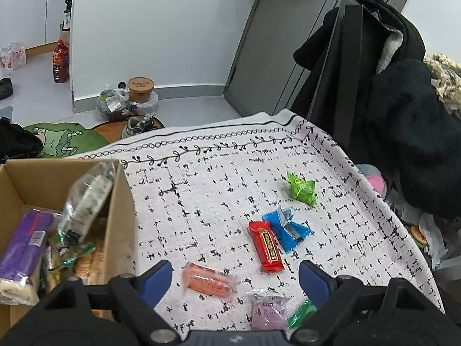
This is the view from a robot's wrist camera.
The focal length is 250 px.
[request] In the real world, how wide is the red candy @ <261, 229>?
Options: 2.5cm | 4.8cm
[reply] 2.5cm
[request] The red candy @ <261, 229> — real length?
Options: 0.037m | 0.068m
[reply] 0.068m
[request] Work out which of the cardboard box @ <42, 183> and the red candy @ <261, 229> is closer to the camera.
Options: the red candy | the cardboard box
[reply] the cardboard box
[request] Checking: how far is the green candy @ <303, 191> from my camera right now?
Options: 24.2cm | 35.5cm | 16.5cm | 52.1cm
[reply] 35.5cm
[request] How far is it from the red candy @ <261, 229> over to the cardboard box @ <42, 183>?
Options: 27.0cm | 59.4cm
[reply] 27.0cm
